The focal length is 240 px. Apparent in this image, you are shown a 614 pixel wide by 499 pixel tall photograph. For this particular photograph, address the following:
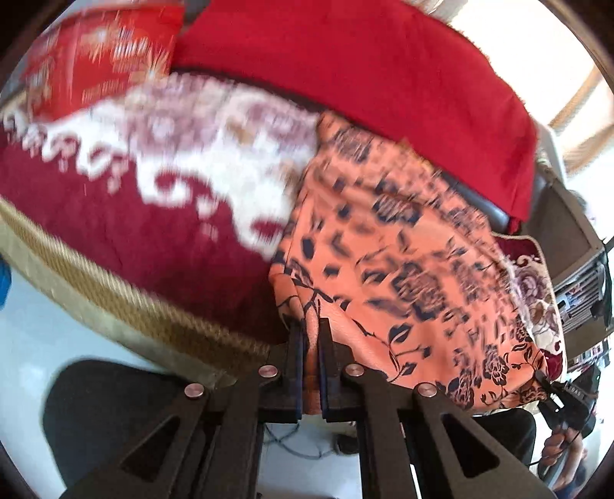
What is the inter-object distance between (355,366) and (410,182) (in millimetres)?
317

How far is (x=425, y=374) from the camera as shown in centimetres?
17.1

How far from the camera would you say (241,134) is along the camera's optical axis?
0.824 ft

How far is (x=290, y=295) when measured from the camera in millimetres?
123

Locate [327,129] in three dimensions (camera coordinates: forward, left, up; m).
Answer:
(0.328, -0.035, 0.210)

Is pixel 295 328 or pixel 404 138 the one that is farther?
pixel 404 138

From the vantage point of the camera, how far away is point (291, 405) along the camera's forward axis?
65mm

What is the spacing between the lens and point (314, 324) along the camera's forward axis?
0.355ft

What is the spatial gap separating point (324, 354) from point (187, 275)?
11.9 cm

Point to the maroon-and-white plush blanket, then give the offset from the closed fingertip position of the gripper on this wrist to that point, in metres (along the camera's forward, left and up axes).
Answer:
[154, 215], offset (0.027, 0.120, 0.072)

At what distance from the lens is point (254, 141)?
10.15 inches

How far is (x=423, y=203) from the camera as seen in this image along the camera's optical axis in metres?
0.295

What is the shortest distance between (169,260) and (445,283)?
0.284 m

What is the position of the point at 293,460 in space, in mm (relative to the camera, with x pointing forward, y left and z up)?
(493, 34, -557)

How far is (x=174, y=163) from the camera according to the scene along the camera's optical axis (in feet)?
0.610

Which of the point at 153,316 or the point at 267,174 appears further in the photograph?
the point at 267,174

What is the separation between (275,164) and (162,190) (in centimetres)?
13.6

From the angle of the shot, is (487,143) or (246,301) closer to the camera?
(246,301)
